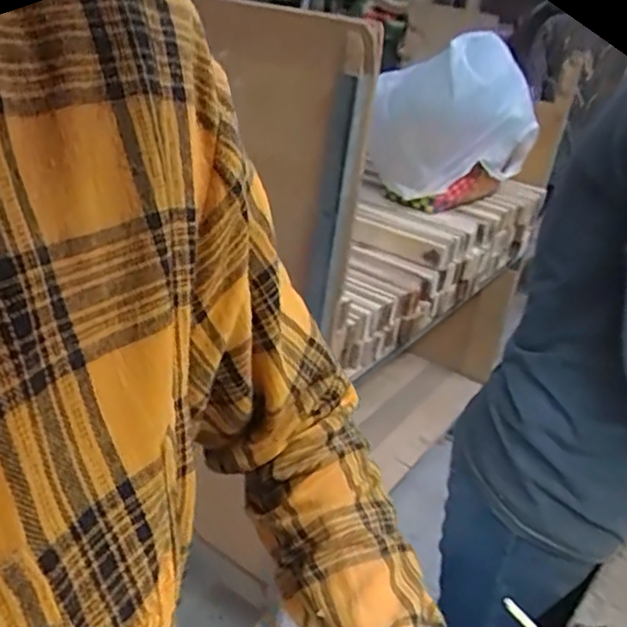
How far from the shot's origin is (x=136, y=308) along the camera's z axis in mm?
195

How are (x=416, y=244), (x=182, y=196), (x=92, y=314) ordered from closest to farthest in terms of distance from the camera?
(x=92, y=314) → (x=182, y=196) → (x=416, y=244)

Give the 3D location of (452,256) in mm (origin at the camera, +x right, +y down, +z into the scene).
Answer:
(263, -108, 1224)

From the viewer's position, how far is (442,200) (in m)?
1.386

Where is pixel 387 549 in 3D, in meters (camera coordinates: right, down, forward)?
(0.040, 0.126, 0.344)

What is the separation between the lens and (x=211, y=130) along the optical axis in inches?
9.56

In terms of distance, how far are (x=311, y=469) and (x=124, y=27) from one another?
243mm

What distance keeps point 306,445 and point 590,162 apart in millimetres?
497

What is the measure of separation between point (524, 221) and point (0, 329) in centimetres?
154.5

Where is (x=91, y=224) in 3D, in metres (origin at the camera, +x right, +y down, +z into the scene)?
(-0.065, -0.026, 0.187)

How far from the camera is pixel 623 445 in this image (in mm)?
649

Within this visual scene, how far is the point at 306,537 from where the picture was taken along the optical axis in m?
0.349

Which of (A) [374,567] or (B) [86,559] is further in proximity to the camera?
(A) [374,567]

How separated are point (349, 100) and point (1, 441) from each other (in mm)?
706

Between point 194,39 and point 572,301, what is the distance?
52.9cm

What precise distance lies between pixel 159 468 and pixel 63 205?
0.268 ft

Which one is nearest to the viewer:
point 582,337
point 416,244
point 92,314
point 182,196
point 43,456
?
point 43,456

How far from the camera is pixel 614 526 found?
2.243 ft

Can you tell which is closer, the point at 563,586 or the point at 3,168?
the point at 3,168

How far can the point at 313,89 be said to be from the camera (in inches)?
32.78

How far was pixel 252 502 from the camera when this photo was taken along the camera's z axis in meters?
0.402

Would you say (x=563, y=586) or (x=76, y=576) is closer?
(x=76, y=576)

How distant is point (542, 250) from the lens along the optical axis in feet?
2.284
